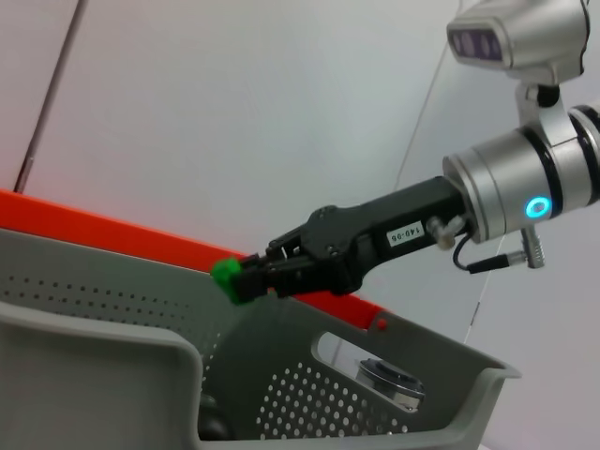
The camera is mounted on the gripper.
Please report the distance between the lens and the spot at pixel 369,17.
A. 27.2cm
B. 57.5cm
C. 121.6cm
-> B.
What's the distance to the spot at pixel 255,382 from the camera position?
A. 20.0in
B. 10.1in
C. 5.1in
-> A.
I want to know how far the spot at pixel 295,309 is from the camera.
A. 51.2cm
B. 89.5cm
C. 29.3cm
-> A.
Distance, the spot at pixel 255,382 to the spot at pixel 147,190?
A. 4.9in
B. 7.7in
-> B.
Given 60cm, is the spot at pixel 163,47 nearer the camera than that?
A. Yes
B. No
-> A.
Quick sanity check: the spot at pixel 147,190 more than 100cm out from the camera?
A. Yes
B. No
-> B.
